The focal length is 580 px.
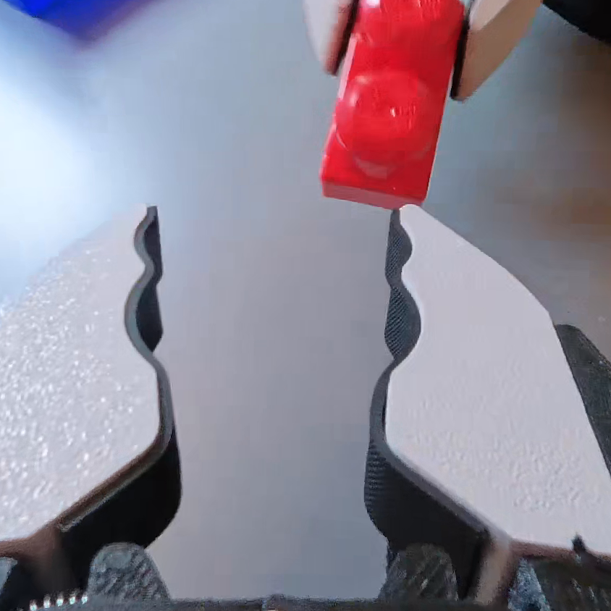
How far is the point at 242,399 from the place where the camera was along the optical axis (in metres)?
0.212

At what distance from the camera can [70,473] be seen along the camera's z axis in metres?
0.070

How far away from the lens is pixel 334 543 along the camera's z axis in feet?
0.622

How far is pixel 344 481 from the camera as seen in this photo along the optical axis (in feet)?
0.648

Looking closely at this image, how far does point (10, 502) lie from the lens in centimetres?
6.6

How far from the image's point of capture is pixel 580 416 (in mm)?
81

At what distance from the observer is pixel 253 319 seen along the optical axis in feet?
0.742

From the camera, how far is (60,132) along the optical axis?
0.916 feet

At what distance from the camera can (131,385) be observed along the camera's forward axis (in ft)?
0.265
